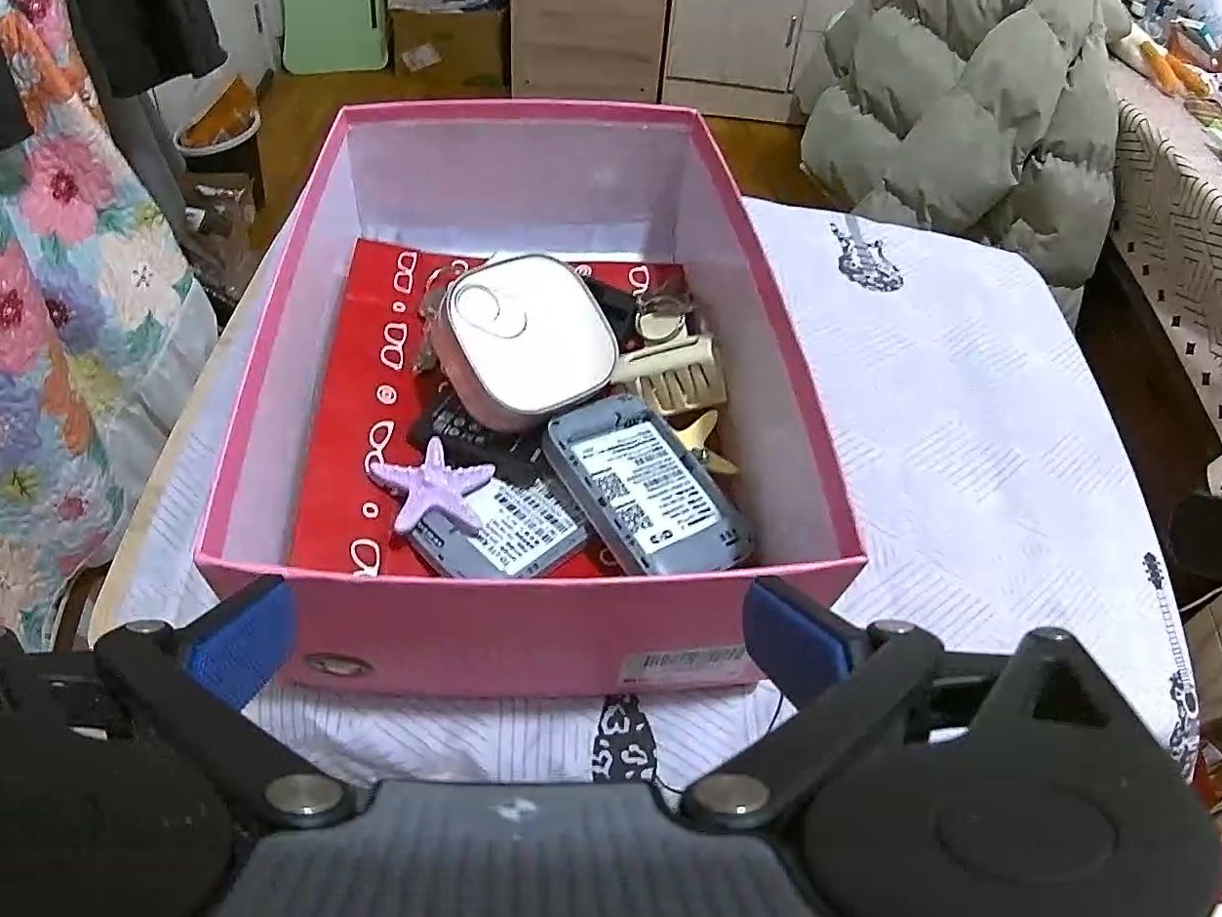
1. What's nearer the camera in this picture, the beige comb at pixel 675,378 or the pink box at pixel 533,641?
The pink box
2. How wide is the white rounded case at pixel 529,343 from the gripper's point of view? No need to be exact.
About 3 inches
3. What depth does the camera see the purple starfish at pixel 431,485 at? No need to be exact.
About 12 inches
